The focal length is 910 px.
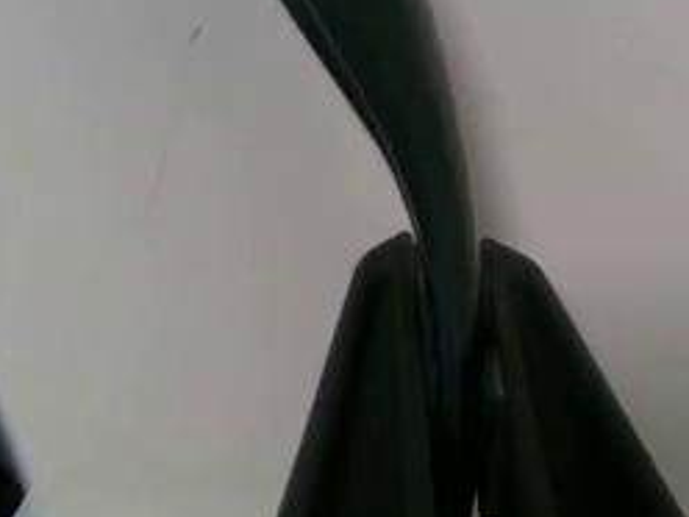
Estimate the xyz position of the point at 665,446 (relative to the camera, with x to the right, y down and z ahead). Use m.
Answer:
(0.045, 0.027, 0.126)

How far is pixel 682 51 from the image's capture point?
0.13 m

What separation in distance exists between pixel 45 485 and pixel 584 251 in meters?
0.08

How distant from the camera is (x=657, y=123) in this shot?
129 millimetres

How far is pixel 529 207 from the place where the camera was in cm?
12.8

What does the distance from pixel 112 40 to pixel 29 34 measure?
12mm

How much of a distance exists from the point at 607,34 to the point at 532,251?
34 millimetres

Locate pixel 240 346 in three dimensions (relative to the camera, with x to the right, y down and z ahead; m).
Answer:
(-0.015, 0.012, 0.125)

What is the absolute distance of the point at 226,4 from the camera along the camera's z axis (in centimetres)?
12.3

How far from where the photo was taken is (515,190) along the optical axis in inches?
5.05

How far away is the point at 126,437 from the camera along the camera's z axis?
0.410ft

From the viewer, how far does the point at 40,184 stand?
12.7 cm

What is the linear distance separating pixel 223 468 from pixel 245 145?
0.146 feet

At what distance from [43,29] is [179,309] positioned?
44 millimetres

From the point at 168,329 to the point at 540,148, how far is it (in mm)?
59

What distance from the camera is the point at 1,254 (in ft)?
0.42

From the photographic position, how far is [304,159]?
0.400ft

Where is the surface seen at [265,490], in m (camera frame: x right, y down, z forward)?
(-0.011, 0.032, 0.124)
